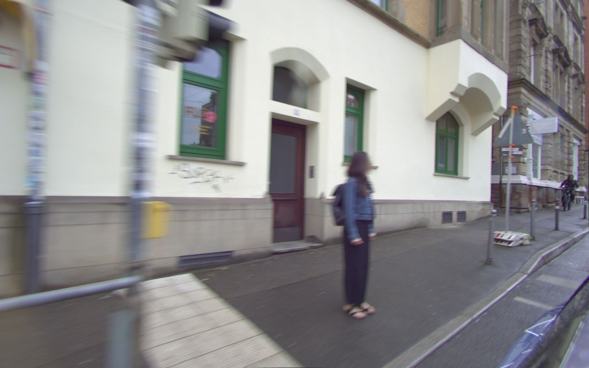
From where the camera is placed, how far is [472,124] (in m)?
10.1

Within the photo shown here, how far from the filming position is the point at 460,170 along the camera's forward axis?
1007cm

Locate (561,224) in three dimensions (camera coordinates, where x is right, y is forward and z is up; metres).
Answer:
(8.85, 9.93, -1.37)

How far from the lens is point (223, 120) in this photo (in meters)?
4.93

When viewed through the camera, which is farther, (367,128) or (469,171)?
(469,171)

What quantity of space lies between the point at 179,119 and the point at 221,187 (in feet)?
3.74

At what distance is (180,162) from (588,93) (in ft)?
97.1

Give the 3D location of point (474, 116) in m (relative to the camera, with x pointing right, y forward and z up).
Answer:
(6.08, 10.06, 2.03)

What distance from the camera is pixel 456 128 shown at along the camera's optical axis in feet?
33.5

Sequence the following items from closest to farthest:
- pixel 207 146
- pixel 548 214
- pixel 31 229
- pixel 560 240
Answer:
pixel 31 229
pixel 207 146
pixel 560 240
pixel 548 214

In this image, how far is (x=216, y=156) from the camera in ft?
15.9

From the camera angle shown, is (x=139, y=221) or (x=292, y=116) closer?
(x=139, y=221)

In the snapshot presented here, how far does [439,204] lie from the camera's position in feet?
28.0

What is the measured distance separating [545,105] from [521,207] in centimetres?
582

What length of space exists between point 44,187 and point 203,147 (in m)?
2.03

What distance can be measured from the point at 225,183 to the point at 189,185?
55 cm

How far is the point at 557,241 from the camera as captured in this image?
681cm

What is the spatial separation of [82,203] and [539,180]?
17992 mm

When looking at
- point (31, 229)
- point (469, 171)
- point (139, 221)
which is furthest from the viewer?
point (469, 171)

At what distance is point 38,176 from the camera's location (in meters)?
3.19

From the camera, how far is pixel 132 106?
3.87 m

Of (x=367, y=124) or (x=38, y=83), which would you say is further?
(x=367, y=124)

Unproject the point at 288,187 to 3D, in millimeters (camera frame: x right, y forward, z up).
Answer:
(-37, 7092, -157)
